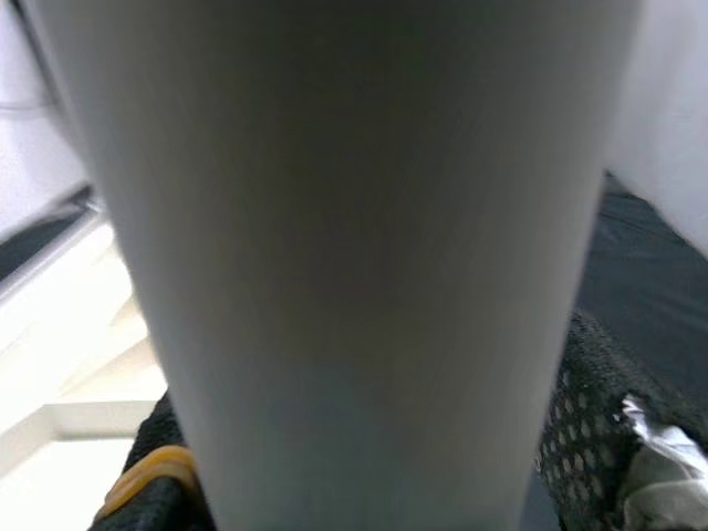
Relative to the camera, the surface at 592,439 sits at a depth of 6.0 centimeters.
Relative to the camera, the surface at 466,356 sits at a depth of 5.1 centimeters.
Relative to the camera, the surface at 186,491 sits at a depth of 6.0 centimeters.
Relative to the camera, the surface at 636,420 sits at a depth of 5.7 centimeters.
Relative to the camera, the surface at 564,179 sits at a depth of 4.6 centimeters.
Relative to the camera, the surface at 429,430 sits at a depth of 5.5 centimeters.
